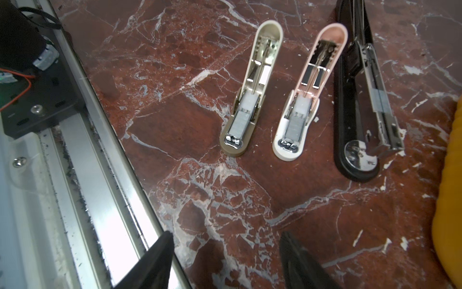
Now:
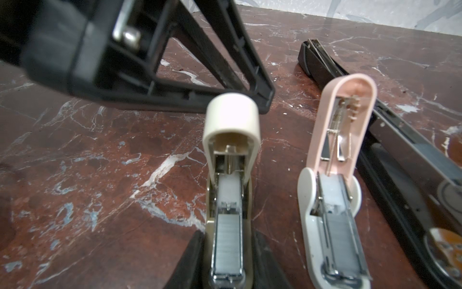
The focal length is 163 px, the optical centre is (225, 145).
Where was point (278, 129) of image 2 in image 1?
[288, 66]
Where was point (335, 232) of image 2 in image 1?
[293, 125]
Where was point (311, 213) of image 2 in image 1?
[285, 117]
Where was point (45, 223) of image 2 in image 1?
[134, 92]
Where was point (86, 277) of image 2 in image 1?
[158, 120]
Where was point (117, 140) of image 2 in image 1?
[170, 52]
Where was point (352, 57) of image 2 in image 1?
[397, 9]
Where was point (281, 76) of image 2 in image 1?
[311, 19]
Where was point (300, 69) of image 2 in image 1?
[333, 15]
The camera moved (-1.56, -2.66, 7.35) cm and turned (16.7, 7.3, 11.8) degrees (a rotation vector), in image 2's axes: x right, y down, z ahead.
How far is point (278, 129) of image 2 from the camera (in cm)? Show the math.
In image 1: (288, 66)
Lens distortion: small, but non-square pixels can throw off triangulation
Depth by eye ≈ 16.5 cm
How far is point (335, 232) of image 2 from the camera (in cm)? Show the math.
In image 1: (293, 125)
Lens distortion: small, but non-square pixels can throw off triangulation
Depth by eye ≈ 8.7 cm
